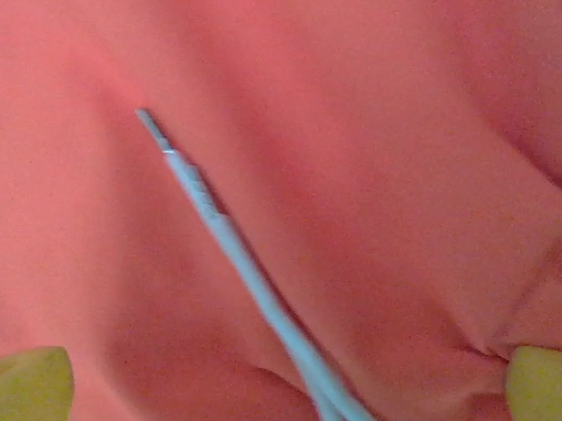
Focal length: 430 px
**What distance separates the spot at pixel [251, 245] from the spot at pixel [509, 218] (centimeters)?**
6 cm

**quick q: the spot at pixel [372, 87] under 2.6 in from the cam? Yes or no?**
No

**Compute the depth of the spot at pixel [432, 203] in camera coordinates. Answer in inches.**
4 in

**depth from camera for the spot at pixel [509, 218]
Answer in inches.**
3 in

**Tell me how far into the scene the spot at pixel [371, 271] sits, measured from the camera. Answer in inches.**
4 in

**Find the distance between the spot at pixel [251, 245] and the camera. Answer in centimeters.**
10 cm

